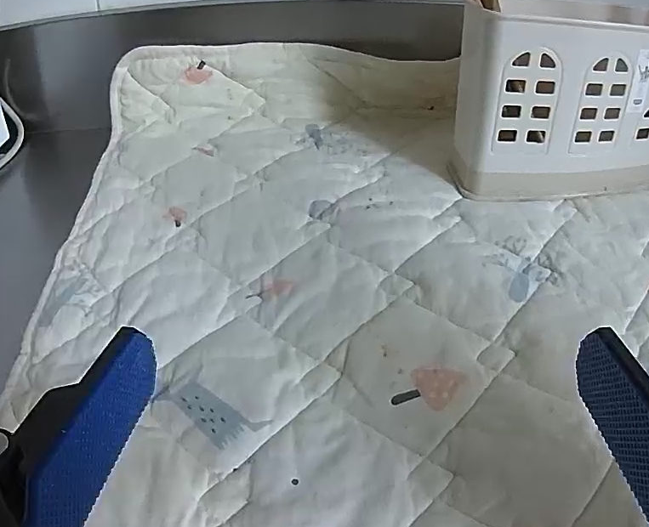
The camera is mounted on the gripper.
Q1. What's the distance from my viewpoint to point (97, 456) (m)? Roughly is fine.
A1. Point (97, 456) sits about 0.09 m away.

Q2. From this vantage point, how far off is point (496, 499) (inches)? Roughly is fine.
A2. It's roughly 8 in from the lens.

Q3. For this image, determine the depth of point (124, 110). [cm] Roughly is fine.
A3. Somewhere near 48 cm.

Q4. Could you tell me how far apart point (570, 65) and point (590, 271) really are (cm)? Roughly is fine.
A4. roughly 14 cm

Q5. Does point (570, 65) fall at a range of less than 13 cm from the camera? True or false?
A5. False.

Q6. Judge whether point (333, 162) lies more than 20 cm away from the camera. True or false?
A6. True.

